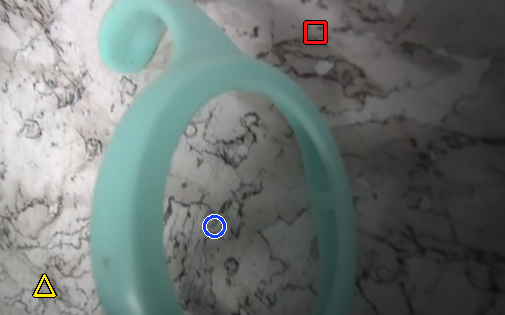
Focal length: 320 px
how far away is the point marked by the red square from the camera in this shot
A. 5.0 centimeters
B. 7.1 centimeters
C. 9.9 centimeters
C

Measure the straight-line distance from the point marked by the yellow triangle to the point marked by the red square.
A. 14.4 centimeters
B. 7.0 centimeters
A

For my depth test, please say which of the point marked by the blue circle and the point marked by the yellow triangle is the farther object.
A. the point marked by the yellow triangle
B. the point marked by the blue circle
A

